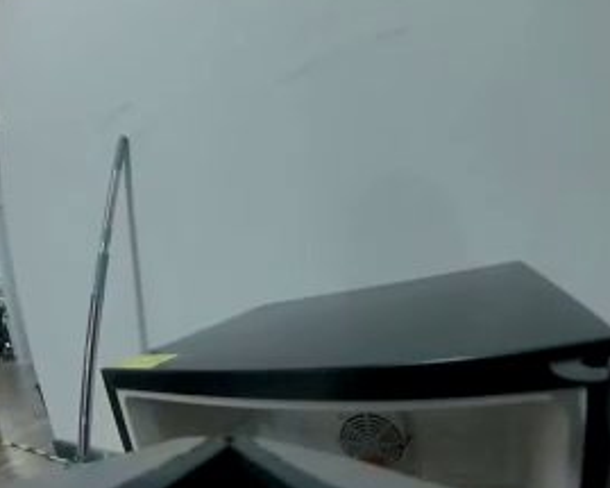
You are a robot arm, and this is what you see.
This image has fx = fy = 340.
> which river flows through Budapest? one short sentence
The Danube flows through Budapest.
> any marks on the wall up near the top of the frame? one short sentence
Yes, there are a few faint thin scuff-like streaks on it.
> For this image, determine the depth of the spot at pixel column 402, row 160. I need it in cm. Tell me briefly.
About 56.8 centimeters from the camera.
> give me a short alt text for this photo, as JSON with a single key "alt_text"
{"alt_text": "Wrist camera view of a dark box-shaped appliance with a pale interior and a round vent, next to a metal pole against a plain wall"}
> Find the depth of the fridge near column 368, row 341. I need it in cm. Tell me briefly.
It's roughly 24.3 centimeters from the lens.
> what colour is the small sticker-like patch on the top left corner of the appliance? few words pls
Bright yellow-green
